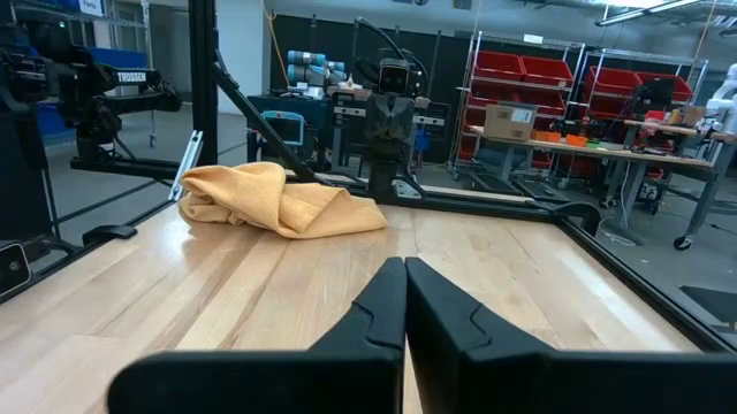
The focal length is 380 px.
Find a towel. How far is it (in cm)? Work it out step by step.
Location: (238, 194)
Edges: (181, 182), (384, 219)
Apparent size = sqrt((384 - 181)**2 + (219 - 182)**2) = 206 px
Physical size ~ 31.7 cm
Depth = focal length * physical size / apparent size = 380 * 31.7 / 206 = 58.5 cm
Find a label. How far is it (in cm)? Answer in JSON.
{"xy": [523, 114], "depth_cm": 271.4}
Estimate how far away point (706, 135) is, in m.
2.799
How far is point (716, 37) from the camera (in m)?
3.615
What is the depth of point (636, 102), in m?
3.488
